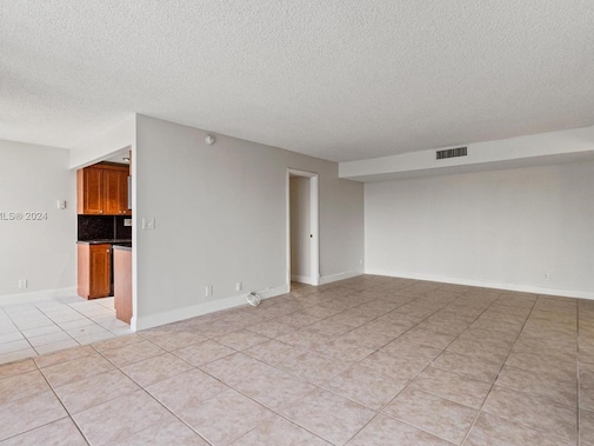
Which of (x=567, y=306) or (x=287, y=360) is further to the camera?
(x=567, y=306)

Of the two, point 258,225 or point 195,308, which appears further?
point 258,225

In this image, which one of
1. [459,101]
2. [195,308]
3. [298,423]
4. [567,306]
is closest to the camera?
[298,423]

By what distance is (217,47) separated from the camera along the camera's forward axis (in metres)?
2.26

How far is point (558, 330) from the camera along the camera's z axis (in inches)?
156

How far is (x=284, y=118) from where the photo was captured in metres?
3.91

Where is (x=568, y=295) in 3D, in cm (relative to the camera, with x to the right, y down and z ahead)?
(437, 117, 565)

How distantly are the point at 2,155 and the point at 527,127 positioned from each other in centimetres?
754

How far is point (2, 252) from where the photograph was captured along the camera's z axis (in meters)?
4.59

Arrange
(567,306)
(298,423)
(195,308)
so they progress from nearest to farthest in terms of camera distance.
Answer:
(298,423) < (195,308) < (567,306)

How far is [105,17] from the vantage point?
1853 millimetres

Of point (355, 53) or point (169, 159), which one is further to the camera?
point (169, 159)

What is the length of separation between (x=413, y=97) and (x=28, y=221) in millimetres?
5804

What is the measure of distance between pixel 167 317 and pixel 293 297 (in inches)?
83.6

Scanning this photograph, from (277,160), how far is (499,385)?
13.4 ft

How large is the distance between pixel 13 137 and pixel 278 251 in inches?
172

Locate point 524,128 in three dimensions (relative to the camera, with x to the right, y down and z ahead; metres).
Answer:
(3.04, -1.28, 4.61)

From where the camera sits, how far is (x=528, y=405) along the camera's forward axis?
7.70 feet

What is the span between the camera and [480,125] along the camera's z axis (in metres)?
4.42

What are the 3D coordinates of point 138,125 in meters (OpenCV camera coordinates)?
(-1.83, -1.12, 3.57)

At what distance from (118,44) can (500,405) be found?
362 centimetres

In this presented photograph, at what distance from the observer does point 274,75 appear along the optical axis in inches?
109

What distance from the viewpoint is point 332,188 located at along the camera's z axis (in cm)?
680
